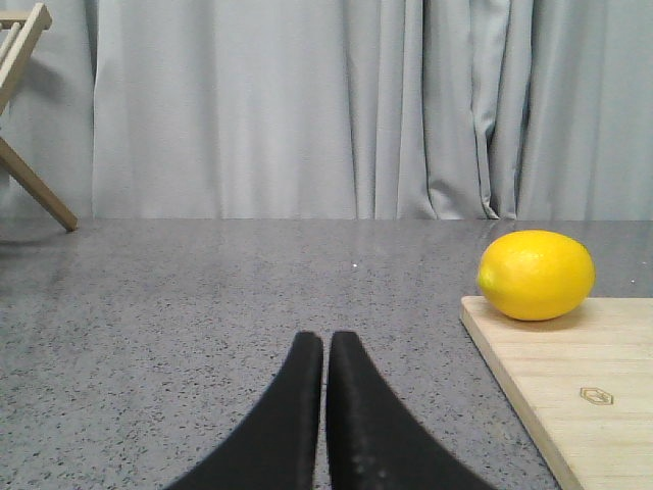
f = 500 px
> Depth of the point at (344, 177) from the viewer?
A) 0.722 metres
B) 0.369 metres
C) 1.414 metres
A
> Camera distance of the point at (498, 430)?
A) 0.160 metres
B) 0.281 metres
B
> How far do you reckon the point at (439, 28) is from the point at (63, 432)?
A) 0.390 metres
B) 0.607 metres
B
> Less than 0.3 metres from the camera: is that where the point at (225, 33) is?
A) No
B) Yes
A
